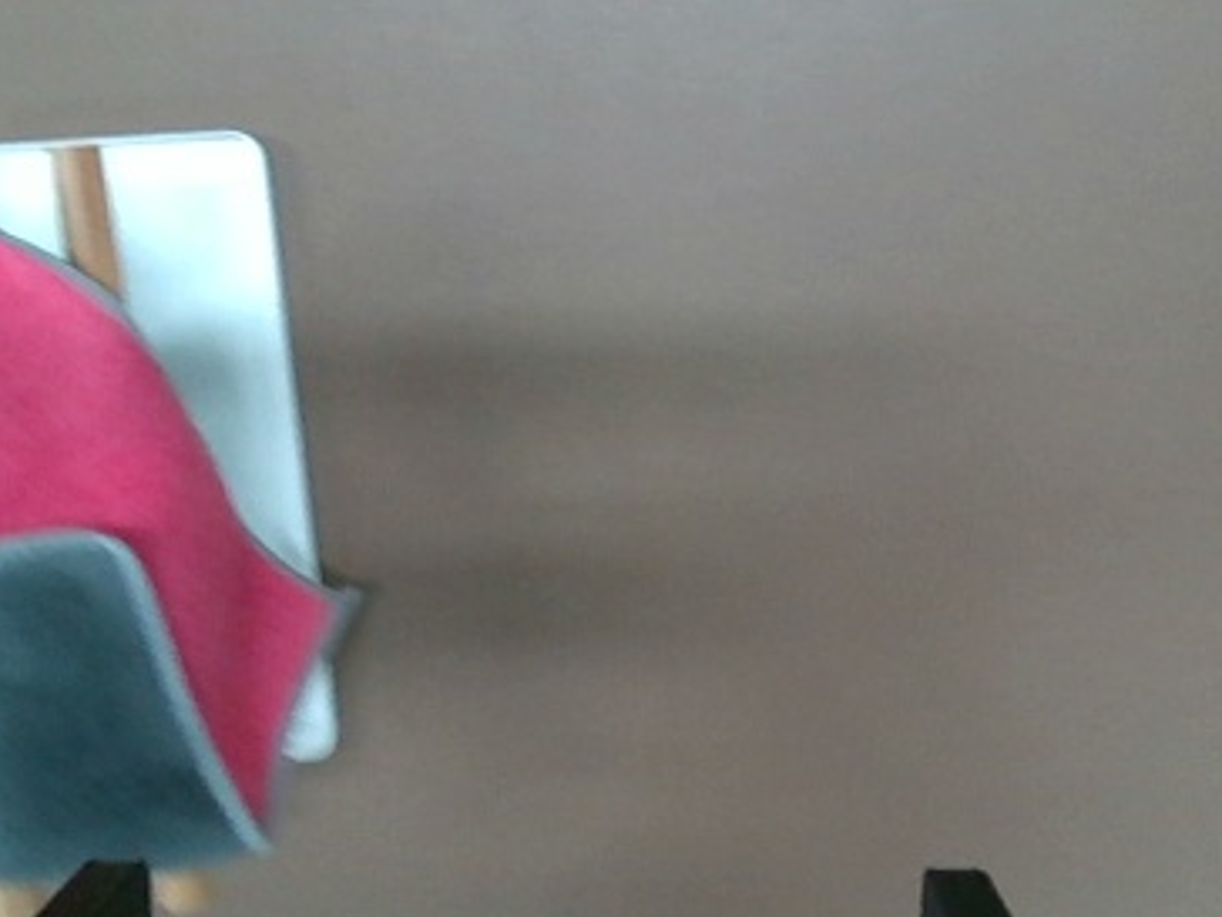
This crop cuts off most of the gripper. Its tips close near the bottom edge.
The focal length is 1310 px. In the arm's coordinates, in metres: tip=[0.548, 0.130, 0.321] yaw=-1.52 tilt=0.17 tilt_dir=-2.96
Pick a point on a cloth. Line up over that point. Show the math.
Cloth: pixel (62, 555)
Going straight down, the gripper lands at: (576, 344)
Offset right in the image ≈ -0.142 m
Offset up in the image ≈ -0.028 m
Image right, in the arm's axes = (cos(yaw), sin(yaw)) = (cos(-1.52), sin(-1.52)) = (0.051, -0.999)
Image up, in the arm's axes = (-sin(yaw), cos(yaw)) = (0.999, 0.051)
Move = offset right × image right + offset up × image up = -0.142 × (0.051, -0.999) + (-0.028) × (0.999, 0.051) = (-0.035, 0.140) m
Goal = tip + move = (0.548, 0.130) + (-0.035, 0.140) = (0.513, 0.270) m
Distance to move = √((-0.035)² + 0.140²) = 0.144 m
Lined up to begin with (within 0.02 m)? 0.144 ≥ 0.02, so no
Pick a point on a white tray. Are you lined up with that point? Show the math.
White tray: pixel (229, 300)
Going straight down, the gripper lands at: (576, 344)
Offset right in the image ≈ -0.125 m
Offset up in the image ≈ 0.020 m
Image right, in the arm's axes = (cos(yaw), sin(yaw)) = (cos(-1.52), sin(-1.52)) = (0.051, -0.999)
Image up, in the arm's axes = (-sin(yaw), cos(yaw)) = (0.999, 0.051)
Move = offset right × image right + offset up × image up = -0.125 × (0.051, -0.999) + 0.020 × (0.999, 0.051) = (0.014, 0.126) m
Goal = tip + move = (0.548, 0.130) + (0.014, 0.126) = (0.562, 0.256) m
Distance to move = √(0.014² + 0.126²) = 0.127 m
Lined up (within 0.02 m)? 0.127 ≥ 0.02, so no
